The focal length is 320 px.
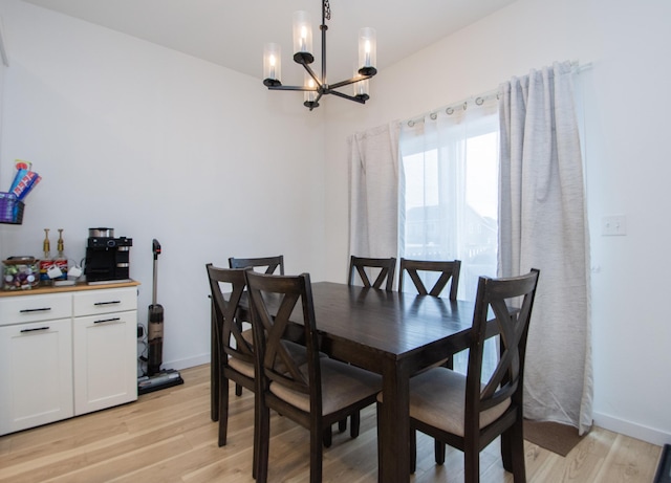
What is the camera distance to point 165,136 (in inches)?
112

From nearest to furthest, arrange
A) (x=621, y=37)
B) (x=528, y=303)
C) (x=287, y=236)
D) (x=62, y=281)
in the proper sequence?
(x=528, y=303) → (x=621, y=37) → (x=62, y=281) → (x=287, y=236)

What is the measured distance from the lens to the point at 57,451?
68.7 inches

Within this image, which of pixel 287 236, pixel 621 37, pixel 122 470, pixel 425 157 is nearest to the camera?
pixel 122 470

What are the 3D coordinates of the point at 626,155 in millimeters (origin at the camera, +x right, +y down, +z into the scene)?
(1676, -495, 1857)

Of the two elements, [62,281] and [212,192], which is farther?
[212,192]

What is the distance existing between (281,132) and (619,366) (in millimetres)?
3419

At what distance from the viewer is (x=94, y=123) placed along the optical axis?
2.53 m

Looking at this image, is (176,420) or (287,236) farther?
(287,236)

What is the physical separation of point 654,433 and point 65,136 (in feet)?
13.8

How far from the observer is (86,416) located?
2.10m

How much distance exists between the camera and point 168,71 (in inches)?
113

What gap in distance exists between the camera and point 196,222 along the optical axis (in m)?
3.00

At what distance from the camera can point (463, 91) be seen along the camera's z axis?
2.57m

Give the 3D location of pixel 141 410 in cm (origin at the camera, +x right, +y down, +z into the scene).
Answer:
(-132, 114, 218)

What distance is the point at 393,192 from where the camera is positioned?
3.06 m

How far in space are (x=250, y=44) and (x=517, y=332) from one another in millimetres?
2976

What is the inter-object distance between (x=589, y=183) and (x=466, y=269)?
3.18 ft

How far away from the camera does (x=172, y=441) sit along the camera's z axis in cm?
183

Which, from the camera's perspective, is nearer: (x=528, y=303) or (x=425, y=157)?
(x=528, y=303)

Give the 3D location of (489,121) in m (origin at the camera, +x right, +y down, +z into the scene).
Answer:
(1.16, -0.91, 2.43)

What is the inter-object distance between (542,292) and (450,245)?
0.78 metres

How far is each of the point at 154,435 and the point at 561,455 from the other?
2249 millimetres
